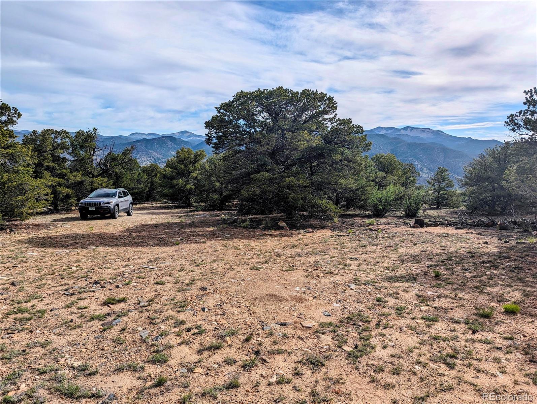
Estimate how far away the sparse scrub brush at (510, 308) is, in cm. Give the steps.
Edges: (502, 307), (520, 308)
True size across the view ~ 23.1 cm
Apparent size = sqrt((520 - 502)**2 + (308 - 307)**2) = 18 px
Focal length ~ 370 px
Distance = focal length * true size / apparent size = 370 * 23.1 / 18 = 474.8 cm
